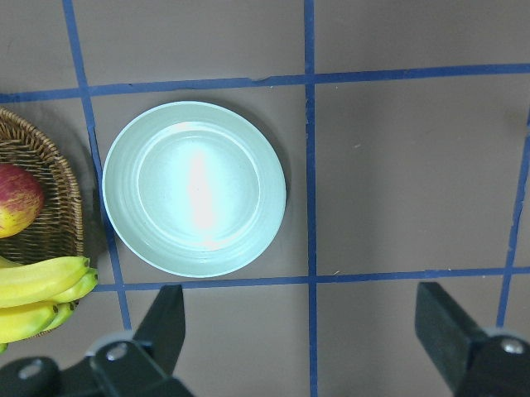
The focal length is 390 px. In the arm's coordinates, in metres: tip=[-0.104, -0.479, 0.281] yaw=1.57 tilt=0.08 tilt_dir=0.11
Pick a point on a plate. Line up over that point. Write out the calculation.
Plate: at (194, 181)
Spot straight below the gripper: (284, 160)
Error right in the image ≈ -0.100 m
Error up in the image ≈ -0.021 m
Image right, in the arm's axes = (cos(yaw), sin(yaw)) = (cos(1.57), sin(1.57)) = (0.001, 1.000)
Image up, in the arm's axes = (-sin(yaw), cos(yaw)) = (-1.000, 0.001)
Move = error right × image right + error up × image up = -0.100 × (0.001, 1.000) + (-0.021) × (-1.000, 0.001) = (0.021, -0.100) m
Goal = tip + move = (-0.104, -0.479) + (0.021, -0.100) = (-0.083, -0.579) m
Distance to move = √(0.021² + (-0.100)²) = 0.102 m
Already lined up (within 0.02 m)? 0.102 ≥ 0.02, so no
